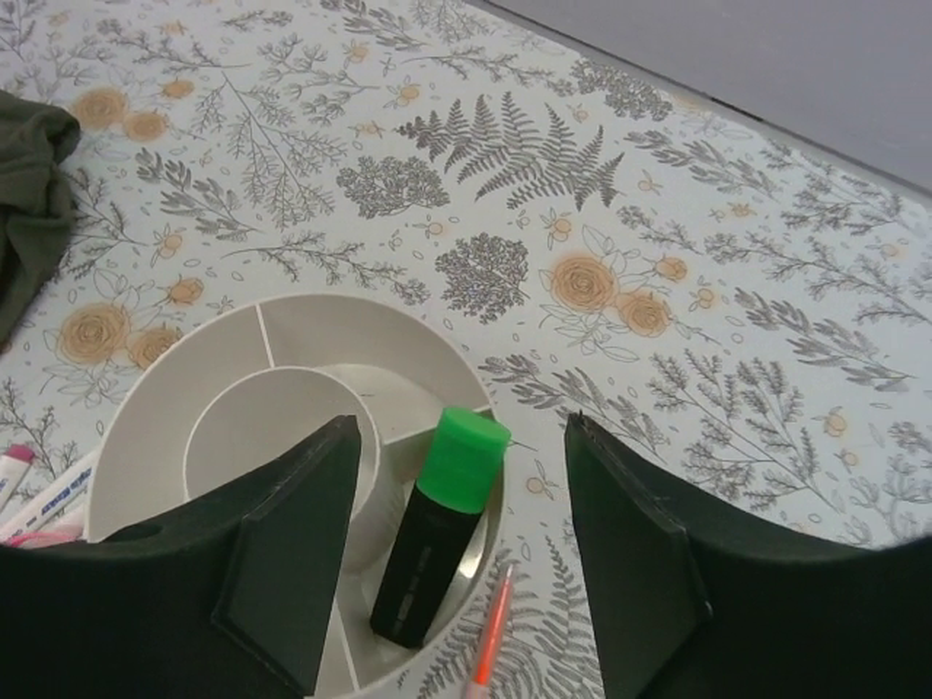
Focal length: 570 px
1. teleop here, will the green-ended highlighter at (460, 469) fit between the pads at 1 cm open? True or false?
false
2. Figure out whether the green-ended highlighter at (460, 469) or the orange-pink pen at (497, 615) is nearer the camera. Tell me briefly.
Should be the green-ended highlighter.
